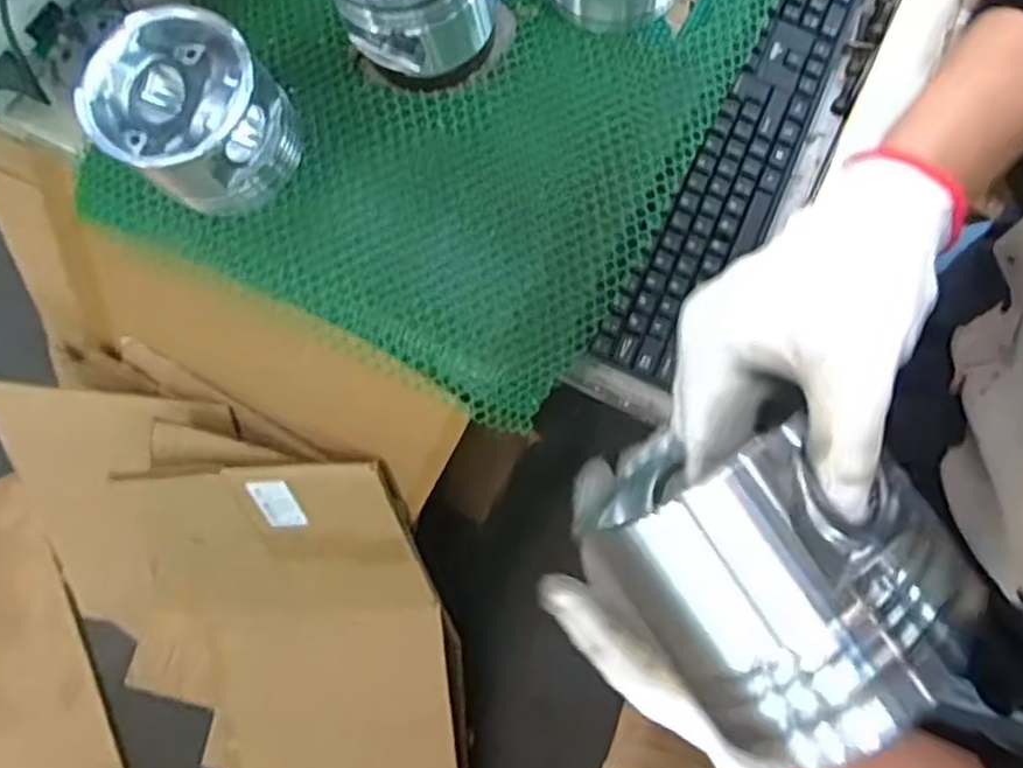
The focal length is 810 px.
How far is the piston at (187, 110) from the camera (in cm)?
57.5
